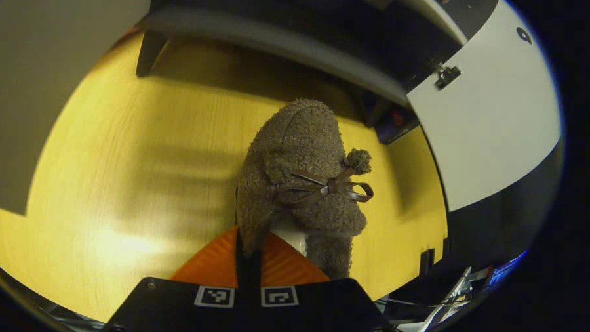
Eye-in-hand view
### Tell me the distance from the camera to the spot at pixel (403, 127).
Looks like 39.5 centimetres.

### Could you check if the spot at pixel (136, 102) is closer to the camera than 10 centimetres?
No

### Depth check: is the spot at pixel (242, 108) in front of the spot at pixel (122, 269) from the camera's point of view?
No

